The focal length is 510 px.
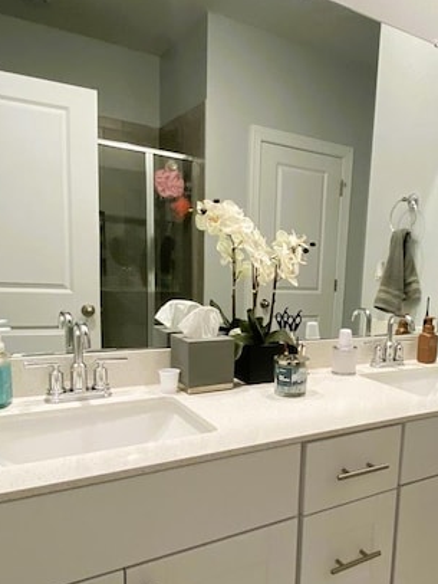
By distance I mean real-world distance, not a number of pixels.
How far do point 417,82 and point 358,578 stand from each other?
1.69 m

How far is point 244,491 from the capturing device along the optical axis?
1.01 metres

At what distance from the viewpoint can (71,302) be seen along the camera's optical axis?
56.8 inches

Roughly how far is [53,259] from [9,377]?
0.32 metres

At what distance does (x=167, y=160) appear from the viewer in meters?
1.52

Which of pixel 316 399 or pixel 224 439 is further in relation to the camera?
pixel 316 399

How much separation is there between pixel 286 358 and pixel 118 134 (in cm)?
73

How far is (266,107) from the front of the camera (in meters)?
1.68

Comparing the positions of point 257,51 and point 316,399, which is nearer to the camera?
point 316,399

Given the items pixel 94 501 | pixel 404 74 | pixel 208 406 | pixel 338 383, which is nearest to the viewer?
pixel 94 501

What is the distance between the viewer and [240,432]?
3.51ft

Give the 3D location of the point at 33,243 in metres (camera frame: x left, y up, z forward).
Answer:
(0.44, 0.11, 1.41)

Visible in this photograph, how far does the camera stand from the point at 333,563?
3.69ft

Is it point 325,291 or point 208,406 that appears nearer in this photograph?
point 208,406

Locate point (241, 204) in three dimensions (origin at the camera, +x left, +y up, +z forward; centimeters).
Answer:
(-9, 26, 163)

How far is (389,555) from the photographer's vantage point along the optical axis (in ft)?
3.97

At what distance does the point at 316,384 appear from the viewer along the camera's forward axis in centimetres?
153

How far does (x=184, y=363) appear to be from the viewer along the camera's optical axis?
1.40 metres

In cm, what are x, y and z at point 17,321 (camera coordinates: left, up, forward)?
(48, -9, 140)

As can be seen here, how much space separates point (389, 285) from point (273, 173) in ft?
2.06

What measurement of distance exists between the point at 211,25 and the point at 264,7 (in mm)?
187

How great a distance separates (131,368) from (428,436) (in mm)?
827

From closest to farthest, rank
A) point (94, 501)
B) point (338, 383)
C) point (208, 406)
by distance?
point (94, 501) → point (208, 406) → point (338, 383)
